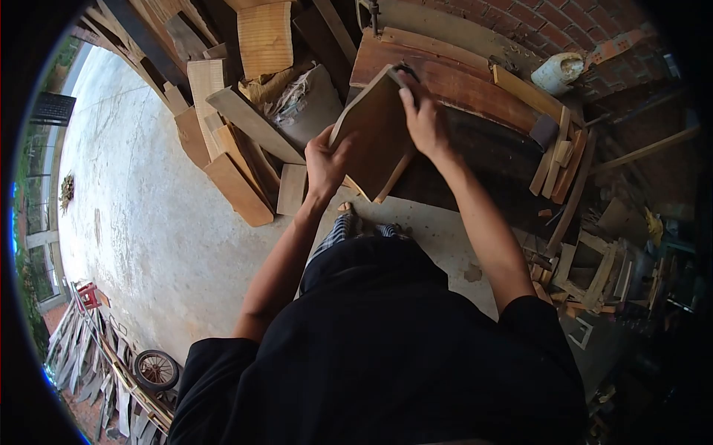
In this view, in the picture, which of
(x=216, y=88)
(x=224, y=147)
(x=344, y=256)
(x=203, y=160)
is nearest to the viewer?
(x=344, y=256)

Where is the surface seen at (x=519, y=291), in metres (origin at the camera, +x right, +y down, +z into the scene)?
(0.202, 0.086, 0.236)

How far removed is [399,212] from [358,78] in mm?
877

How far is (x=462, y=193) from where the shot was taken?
31.7 centimetres

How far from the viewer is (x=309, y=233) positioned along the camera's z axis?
0.335 m

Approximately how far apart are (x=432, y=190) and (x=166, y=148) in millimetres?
1964

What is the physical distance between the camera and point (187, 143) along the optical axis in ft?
3.320

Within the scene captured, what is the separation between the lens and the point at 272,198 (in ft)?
3.977

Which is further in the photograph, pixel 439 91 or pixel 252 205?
pixel 252 205

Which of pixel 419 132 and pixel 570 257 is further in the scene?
pixel 570 257

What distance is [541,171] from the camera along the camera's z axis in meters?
0.516

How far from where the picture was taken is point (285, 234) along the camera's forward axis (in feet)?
1.056

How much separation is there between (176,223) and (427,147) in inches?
71.60

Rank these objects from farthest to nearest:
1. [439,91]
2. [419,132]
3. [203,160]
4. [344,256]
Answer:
[203,160] → [439,91] → [344,256] → [419,132]

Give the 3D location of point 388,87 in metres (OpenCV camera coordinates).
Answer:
(0.044, -0.242, 0.348)

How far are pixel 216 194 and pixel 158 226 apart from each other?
0.788 metres

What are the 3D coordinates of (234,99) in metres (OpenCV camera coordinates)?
(-0.466, -0.451, 0.636)

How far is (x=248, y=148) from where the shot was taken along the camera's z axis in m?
0.976

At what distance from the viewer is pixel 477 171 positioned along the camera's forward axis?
573mm

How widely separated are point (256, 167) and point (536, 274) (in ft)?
6.340

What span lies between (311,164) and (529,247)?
1530 millimetres

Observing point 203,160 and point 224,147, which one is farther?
point 203,160

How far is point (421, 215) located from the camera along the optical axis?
130.1 cm
